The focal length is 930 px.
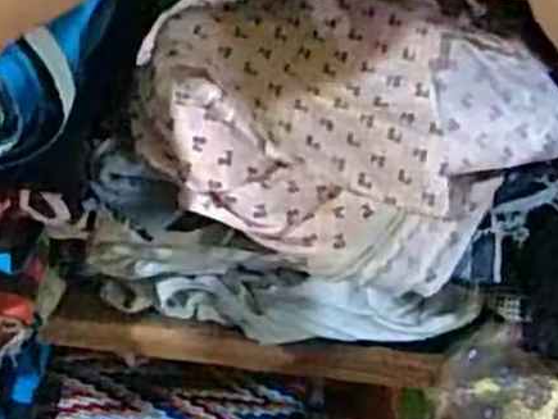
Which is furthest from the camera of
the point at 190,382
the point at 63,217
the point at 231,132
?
the point at 190,382

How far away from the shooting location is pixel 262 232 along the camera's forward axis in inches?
15.59

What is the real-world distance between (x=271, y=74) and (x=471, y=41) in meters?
0.100

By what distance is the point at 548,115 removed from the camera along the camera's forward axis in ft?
1.394

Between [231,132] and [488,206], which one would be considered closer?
[231,132]

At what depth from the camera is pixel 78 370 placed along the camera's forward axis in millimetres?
605

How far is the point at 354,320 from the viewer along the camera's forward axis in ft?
1.644

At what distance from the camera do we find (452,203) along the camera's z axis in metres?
0.430

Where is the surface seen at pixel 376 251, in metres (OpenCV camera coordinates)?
(0.042, 0.019, 0.410)

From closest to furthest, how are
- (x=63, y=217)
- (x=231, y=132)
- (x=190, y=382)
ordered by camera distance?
(x=231, y=132) < (x=63, y=217) < (x=190, y=382)

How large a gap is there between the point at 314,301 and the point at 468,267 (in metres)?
0.096

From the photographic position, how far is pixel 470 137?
0.424m

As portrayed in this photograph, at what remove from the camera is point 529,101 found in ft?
1.404

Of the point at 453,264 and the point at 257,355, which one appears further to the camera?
the point at 257,355

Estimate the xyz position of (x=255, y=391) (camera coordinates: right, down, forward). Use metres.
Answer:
(-0.016, 0.126, 0.640)

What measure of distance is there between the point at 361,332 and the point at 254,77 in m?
0.162

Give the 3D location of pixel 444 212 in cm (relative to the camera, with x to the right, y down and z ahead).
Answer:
(7.2, 0.1, 41.5)

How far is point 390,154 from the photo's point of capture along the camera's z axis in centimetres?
41.7

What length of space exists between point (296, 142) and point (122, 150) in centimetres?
7.7

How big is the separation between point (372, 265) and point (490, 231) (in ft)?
0.207

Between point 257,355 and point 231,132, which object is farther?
point 257,355

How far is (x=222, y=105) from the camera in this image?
38.7cm

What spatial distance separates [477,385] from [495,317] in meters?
0.037
